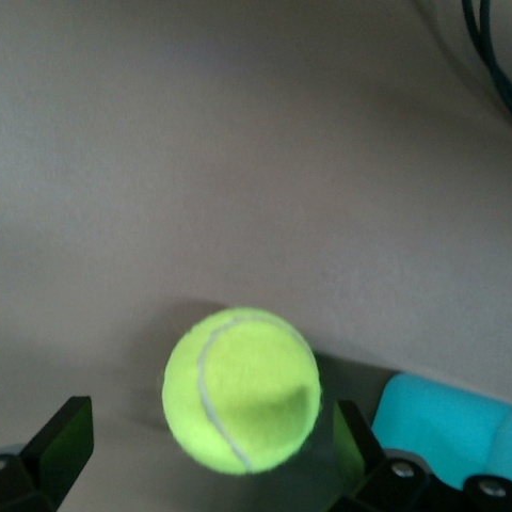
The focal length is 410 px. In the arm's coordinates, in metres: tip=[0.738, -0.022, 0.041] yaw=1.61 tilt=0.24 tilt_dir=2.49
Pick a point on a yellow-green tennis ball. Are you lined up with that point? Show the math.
Yellow-green tennis ball: at (242, 392)
Spot straight below the gripper: (216, 407)
Gap right in the image ≈ 0.008 m
Gap up in the image ≈ 0.010 m
Image right, in the arm's axes = (cos(yaw), sin(yaw)) = (cos(1.61), sin(1.61)) = (-0.039, 0.999)
Image up, in the arm's axes = (-sin(yaw), cos(yaw)) = (-0.999, -0.039)
Move = gap right × image right + gap up × image up = 0.008 × (-0.039, 0.999) + 0.010 × (-0.999, -0.039) = (-0.010, 0.008) m
Target = tip + move = (0.738, -0.022) + (-0.010, 0.008) = (0.728, -0.014) m
Length of the move = √((-0.010)² + 0.008²) = 0.013 m
Lined up (within 0.02 m)? 0.013 < 0.02, so yes
